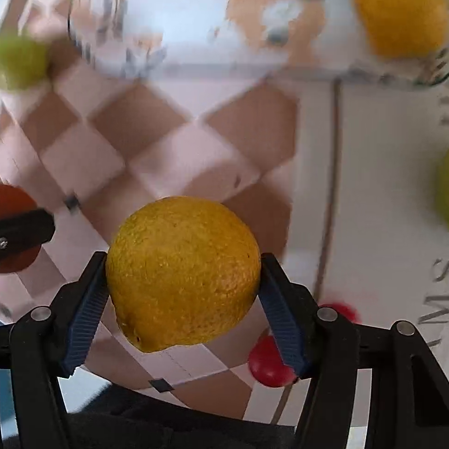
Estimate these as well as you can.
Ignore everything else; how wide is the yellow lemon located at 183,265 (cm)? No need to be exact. 6 centimetres.
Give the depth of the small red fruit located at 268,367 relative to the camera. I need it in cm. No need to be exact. 12 centimetres.
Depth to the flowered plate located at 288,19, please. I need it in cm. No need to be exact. 14 centimetres.
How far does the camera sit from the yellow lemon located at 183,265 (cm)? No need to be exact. 9 centimetres.
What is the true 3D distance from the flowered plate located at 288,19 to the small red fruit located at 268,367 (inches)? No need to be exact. 8 inches.
